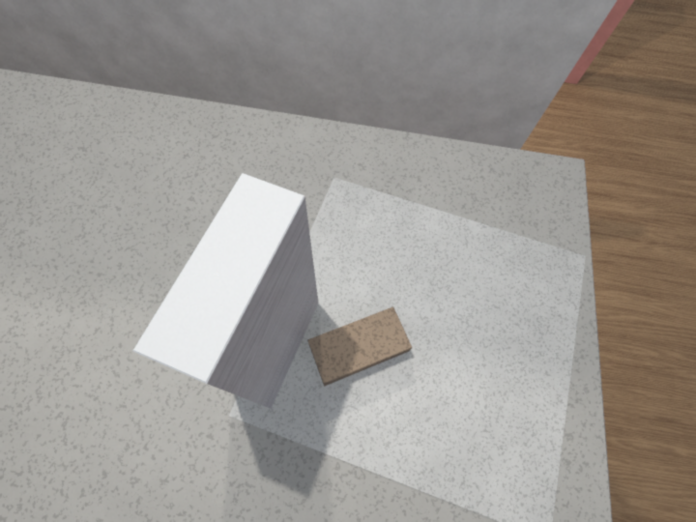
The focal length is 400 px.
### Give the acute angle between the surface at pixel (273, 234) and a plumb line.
90°

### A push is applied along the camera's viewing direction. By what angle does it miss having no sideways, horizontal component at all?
23°

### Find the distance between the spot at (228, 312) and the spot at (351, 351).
21.2 cm

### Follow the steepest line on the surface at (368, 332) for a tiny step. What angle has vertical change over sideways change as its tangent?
0°

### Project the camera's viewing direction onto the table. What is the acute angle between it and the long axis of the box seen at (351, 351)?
64°

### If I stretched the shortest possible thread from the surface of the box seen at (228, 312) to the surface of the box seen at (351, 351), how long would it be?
0.8 cm

